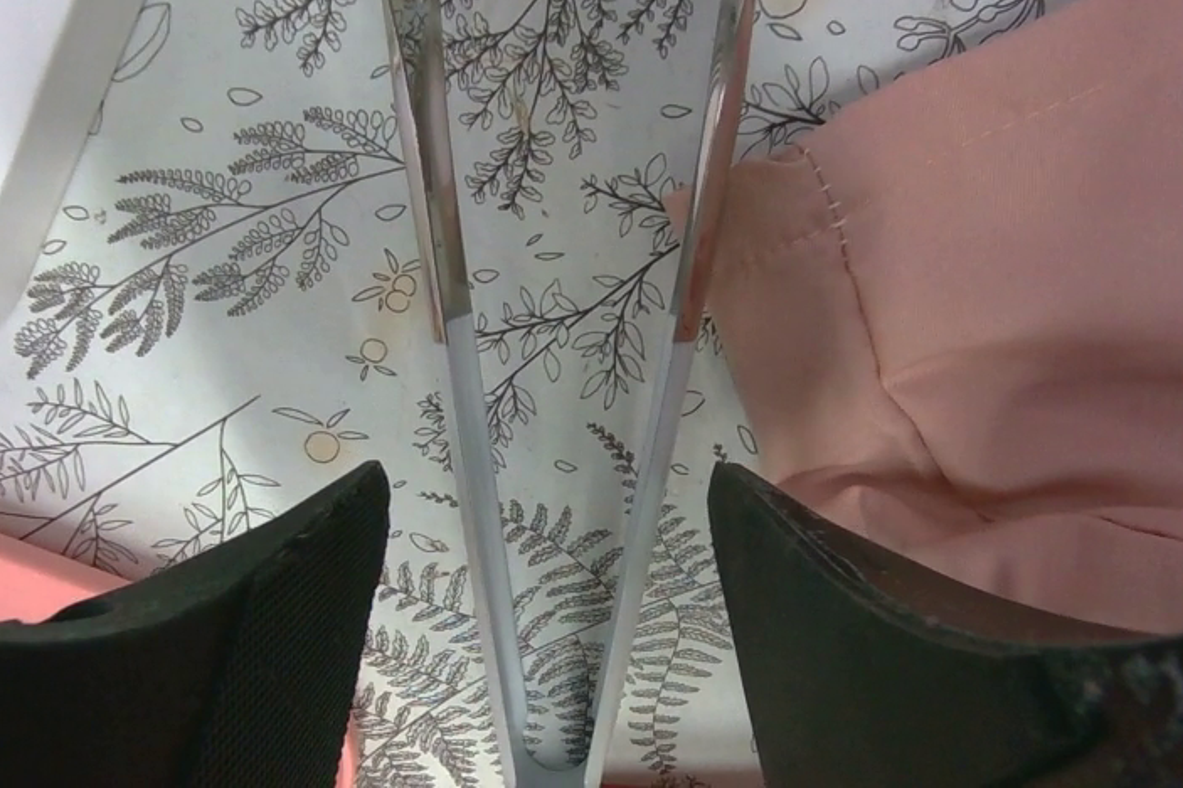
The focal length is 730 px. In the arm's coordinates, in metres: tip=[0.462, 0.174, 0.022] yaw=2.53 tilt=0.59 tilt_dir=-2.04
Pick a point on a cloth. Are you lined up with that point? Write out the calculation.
Cloth: pixel (997, 300)
Spot straight below the gripper: (559, 451)
Gap right in the picture ≈ 0.085 m
Gap up in the picture ≈ 0.036 m
Picture right, in the arm's axes = (cos(yaw), sin(yaw)) = (cos(2.53), sin(2.53)) = (-0.819, 0.574)
Picture up, in the arm's axes = (-sin(yaw), cos(yaw)) = (-0.574, -0.819)
Move = gap right · picture right + gap up · picture up = 0.085 · (-0.819, 0.574) + 0.036 · (-0.574, -0.819) = (-0.090, 0.019) m
Goal = tip + move = (0.462, 0.174) + (-0.090, 0.019) = (0.372, 0.193) m
Length of the move = √((-0.090)² + 0.019²) = 0.092 m
Lined up (within 0.02 m)? 0.092 ≥ 0.02, so no
